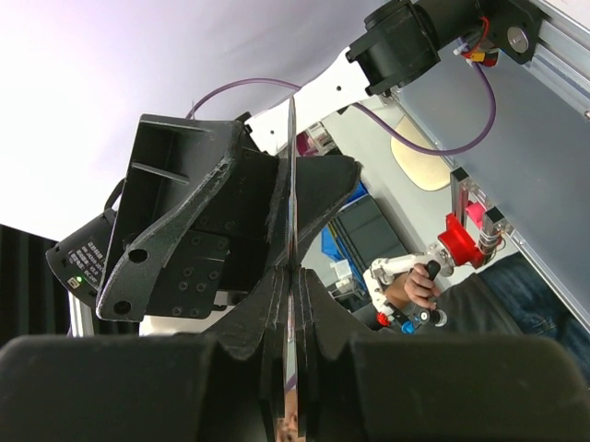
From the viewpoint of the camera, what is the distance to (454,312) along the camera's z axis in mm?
1003

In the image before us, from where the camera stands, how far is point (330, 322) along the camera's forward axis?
0.267 ft

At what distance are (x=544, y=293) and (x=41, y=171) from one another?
1189mm

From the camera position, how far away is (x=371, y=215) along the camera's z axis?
2.343m

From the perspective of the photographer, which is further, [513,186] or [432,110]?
[432,110]

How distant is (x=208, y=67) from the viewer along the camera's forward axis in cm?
67.8

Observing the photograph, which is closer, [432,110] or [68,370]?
[68,370]

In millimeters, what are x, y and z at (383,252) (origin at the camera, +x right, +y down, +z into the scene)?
(544, 200, 2193)

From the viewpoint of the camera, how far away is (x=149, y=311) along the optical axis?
0.197m

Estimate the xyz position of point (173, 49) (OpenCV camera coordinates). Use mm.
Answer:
(-207, -297, 626)

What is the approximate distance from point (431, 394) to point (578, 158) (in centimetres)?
50.6

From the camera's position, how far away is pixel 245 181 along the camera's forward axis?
0.671ft

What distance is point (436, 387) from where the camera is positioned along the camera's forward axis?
2.9cm

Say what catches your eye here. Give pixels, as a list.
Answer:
- tweezers (292, 175)

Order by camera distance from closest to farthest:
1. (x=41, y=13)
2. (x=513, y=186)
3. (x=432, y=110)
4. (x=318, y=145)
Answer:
(x=41, y=13)
(x=513, y=186)
(x=432, y=110)
(x=318, y=145)

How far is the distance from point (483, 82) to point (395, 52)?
166 mm

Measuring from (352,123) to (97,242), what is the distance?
254.5cm

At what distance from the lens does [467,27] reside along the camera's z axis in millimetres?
408
